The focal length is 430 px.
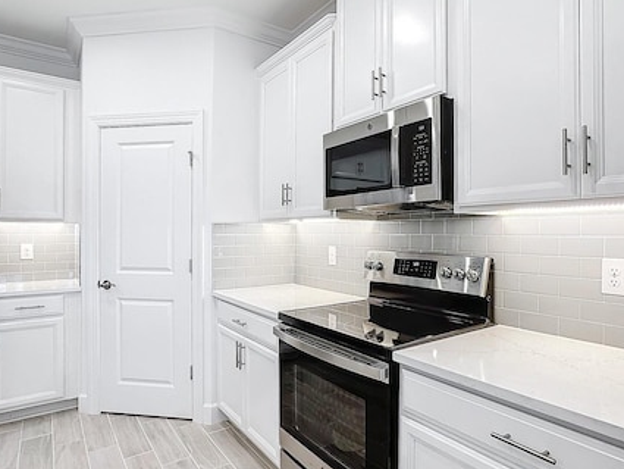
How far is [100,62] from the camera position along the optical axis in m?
3.12

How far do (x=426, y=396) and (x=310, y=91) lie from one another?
1.76 m

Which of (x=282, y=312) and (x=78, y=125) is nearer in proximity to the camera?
(x=282, y=312)

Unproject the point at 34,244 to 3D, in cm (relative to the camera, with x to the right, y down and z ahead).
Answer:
(-213, 8, 359)

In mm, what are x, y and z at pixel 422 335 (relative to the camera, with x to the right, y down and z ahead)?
(417, 378, 1565)

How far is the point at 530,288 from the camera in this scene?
1.63 meters

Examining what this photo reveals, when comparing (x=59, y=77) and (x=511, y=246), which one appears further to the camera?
(x=59, y=77)

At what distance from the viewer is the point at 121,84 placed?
3095 mm

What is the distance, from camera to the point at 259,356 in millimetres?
2341

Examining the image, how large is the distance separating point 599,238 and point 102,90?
3.14m

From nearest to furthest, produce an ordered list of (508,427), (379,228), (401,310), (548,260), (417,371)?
(508,427) → (417,371) → (548,260) → (401,310) → (379,228)

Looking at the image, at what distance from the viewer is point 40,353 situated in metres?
3.13

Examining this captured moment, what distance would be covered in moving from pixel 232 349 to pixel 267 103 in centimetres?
162

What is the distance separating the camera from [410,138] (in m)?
1.66

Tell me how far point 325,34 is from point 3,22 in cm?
247

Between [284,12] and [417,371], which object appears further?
[284,12]

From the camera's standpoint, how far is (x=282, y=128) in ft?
8.99

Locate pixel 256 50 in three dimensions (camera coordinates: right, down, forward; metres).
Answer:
(-0.38, -1.32, 3.14)

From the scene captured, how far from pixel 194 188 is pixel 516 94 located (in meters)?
2.19

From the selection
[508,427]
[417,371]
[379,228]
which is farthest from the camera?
[379,228]

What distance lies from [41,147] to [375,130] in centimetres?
269

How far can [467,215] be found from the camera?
6.18 ft

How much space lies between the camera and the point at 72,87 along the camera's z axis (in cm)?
344
